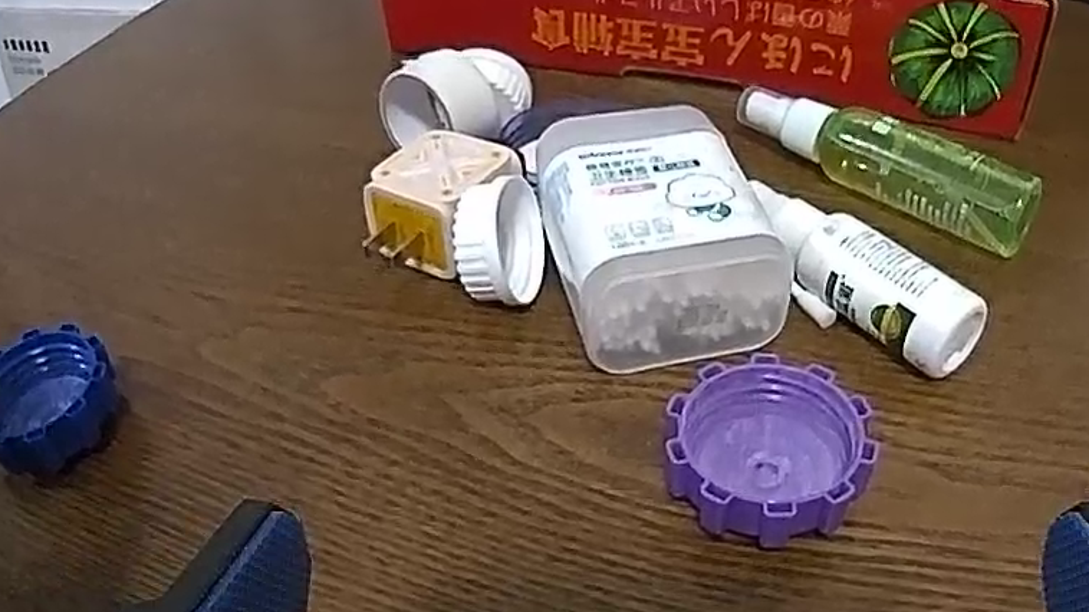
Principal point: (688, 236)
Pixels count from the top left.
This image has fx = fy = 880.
Roughly where is the white bottle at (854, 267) relative to the camera, in centimetres? Use x right, y down, z forward for the axes and give x, y, z. (5.4, 0.7, 26.8)
